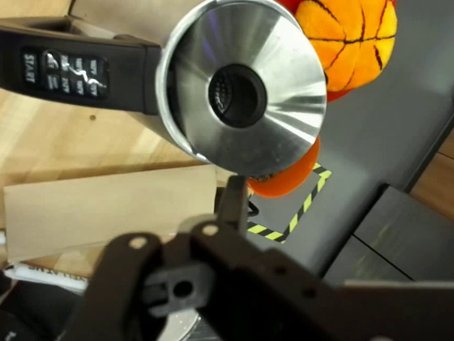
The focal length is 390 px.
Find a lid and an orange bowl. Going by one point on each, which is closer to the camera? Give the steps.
Lid: at (247, 89), depth ~ 26.3 cm
Orange bowl: at (273, 188), depth ~ 56.8 cm
Depths: 26.3 < 56.8
Closer: lid
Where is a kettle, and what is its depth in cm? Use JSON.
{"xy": [176, 48], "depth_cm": 23.1}
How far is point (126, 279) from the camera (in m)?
0.09
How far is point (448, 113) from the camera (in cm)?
302.8
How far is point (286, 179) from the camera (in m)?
0.58
